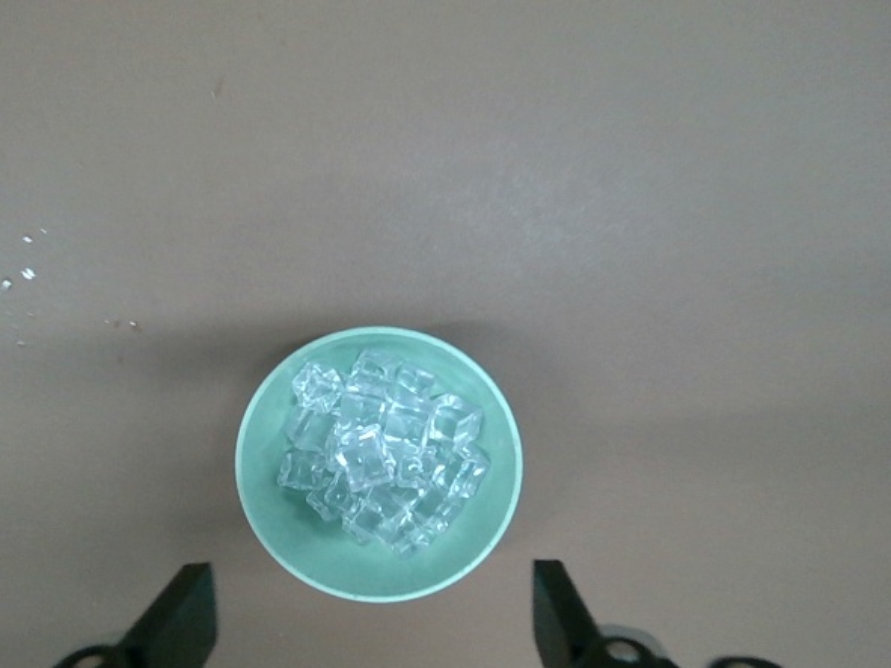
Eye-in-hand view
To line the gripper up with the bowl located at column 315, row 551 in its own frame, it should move 1.4 inches to the left and 1.9 inches down.
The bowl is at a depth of 11.5 inches.
